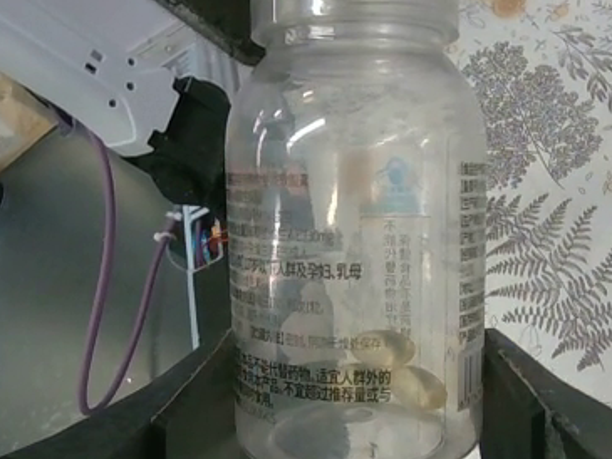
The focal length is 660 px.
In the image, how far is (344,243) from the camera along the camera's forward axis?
11.0cm

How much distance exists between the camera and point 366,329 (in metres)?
0.110

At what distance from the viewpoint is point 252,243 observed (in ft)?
0.385

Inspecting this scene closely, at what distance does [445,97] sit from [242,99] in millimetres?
37

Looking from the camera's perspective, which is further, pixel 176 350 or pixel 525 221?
pixel 176 350

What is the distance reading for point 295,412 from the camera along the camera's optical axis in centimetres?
11.2

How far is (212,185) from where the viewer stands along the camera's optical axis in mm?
539

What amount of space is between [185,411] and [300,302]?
0.086 feet

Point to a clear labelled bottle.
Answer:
(354, 205)

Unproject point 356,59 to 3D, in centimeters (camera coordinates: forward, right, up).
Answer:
(11.3, 0.9, 2.9)

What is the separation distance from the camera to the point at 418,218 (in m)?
0.110

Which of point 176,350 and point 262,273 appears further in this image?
point 176,350

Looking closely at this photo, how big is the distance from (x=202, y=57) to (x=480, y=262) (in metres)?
0.704

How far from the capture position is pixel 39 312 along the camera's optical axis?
0.741 m

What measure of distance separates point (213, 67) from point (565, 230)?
0.453 meters

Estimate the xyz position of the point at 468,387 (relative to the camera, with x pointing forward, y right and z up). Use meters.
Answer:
(0.117, 0.030, -0.029)

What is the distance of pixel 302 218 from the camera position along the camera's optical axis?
11.2 centimetres

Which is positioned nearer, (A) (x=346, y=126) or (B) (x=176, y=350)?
(A) (x=346, y=126)
